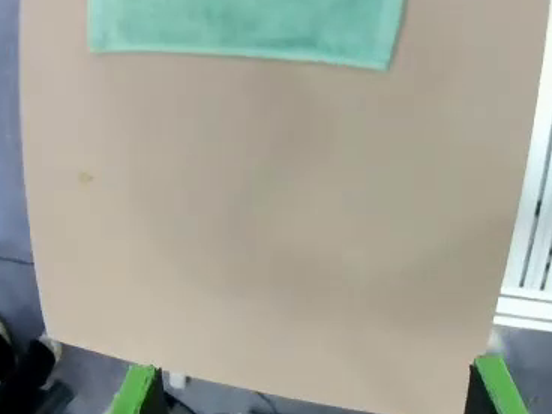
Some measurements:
the surface at (401, 251) z-depth: 562 mm.
farther one between the surface at (89, 293) and the surface at (158, 57): The surface at (89, 293).
3D distance between the surface at (96, 392) and the surface at (158, 57): 1826 mm.
the surface at (167, 267) depth: 651 mm.
